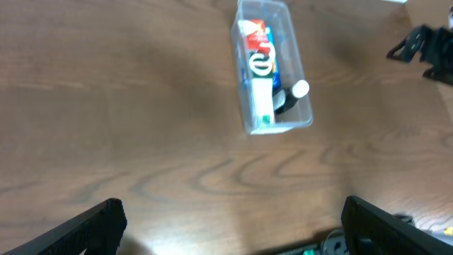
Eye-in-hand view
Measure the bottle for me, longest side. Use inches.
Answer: 3.6 in
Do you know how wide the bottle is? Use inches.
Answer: 1.7 in
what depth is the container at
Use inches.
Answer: 21.5 in
